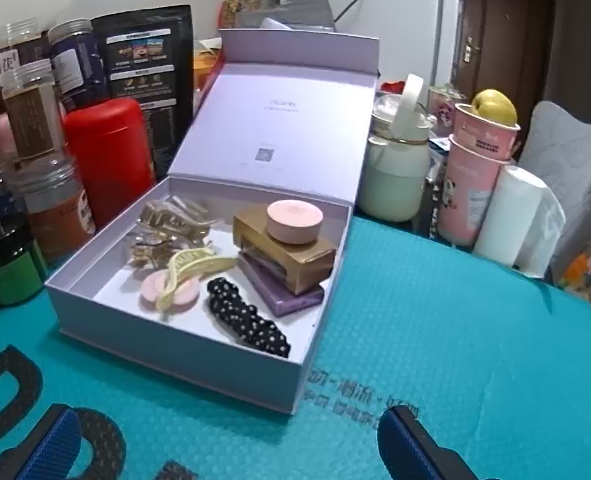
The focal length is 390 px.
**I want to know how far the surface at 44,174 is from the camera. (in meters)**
0.331 m

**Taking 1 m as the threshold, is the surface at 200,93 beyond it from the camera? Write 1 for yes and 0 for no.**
0

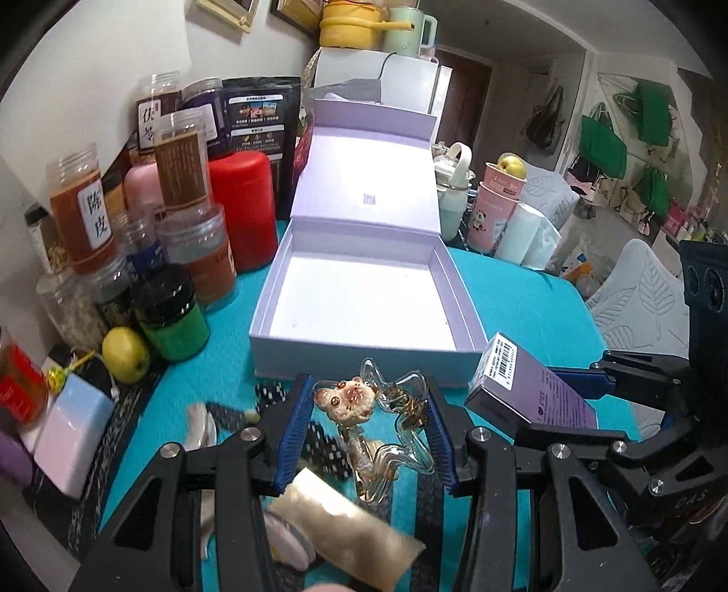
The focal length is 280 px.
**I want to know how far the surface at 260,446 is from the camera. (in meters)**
0.072 m

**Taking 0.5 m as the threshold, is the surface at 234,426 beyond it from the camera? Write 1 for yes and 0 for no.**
0

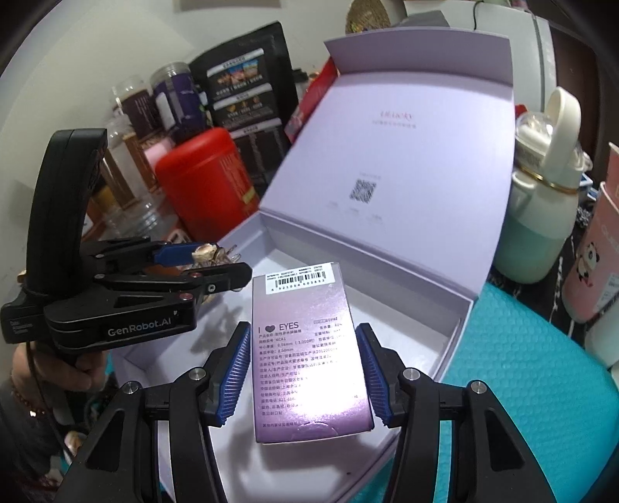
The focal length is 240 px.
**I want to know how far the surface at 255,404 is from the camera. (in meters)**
0.088 m

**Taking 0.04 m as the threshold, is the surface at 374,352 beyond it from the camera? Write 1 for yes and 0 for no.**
1

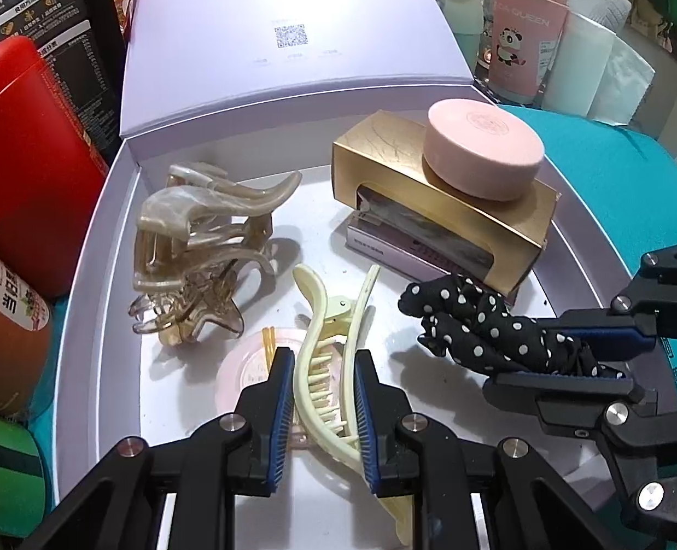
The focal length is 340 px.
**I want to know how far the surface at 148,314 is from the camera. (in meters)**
0.127 m

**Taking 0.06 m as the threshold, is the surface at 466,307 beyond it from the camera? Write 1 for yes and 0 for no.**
1

